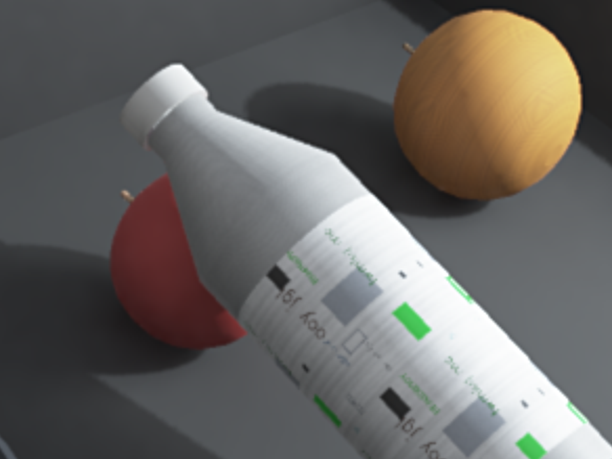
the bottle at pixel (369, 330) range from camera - 0.751 m
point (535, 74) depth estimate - 0.967 m
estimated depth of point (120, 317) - 0.864 m
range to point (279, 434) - 0.841 m
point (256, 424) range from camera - 0.841 m
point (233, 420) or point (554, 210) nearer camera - point (233, 420)
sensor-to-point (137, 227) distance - 0.829 m
